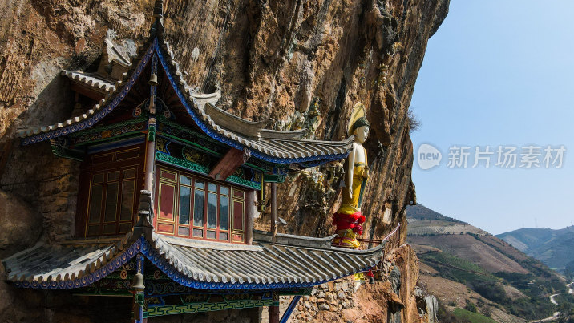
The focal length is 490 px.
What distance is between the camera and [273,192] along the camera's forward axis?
30.9 feet

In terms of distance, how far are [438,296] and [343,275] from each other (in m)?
49.6

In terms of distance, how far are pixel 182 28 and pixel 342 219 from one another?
6876 millimetres

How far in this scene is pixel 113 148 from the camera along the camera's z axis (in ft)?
23.3

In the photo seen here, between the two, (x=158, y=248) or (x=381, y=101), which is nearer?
(x=158, y=248)

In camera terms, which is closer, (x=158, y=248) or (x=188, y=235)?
(x=158, y=248)

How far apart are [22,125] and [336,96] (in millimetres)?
9710

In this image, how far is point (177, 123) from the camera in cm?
691

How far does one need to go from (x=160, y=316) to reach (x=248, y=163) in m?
2.92

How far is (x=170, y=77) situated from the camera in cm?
604

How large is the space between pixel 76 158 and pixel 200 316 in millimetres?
3069

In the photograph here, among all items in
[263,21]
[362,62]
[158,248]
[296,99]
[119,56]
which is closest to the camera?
[158,248]

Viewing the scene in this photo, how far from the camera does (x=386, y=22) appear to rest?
15.8 metres

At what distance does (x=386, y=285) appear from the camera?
18052 millimetres

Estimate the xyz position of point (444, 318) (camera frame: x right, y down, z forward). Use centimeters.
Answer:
(1352, 1349, 4234)

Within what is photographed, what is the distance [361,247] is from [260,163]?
33.0ft

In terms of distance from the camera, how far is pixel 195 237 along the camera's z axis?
7344 millimetres

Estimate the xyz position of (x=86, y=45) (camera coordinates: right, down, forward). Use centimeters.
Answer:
(-333, -193, 799)

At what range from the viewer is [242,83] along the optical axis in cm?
1120

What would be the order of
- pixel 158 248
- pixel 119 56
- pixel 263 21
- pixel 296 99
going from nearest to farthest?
1. pixel 158 248
2. pixel 119 56
3. pixel 263 21
4. pixel 296 99

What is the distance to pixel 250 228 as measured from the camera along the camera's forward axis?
8414 mm

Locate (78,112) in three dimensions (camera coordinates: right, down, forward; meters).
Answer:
(-3.30, -0.78, 7.63)

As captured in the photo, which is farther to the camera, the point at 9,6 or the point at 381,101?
the point at 381,101
